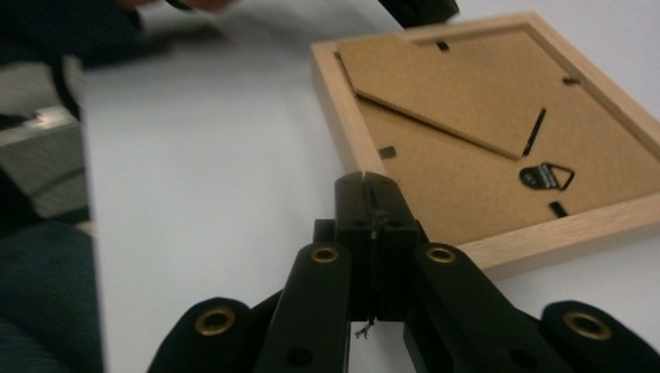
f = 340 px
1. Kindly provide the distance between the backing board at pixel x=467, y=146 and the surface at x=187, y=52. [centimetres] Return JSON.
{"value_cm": 17.8}
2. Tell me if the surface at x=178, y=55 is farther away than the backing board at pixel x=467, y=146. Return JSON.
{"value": true}
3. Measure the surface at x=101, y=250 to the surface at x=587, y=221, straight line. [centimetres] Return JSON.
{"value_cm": 17.8}
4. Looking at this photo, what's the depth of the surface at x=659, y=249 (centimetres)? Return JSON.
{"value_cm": 13.4}
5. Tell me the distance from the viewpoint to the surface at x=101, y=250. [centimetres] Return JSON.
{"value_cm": 13.4}
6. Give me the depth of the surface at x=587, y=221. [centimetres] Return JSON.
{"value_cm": 11.1}
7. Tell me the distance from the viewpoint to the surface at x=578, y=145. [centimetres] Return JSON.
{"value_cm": 12.9}
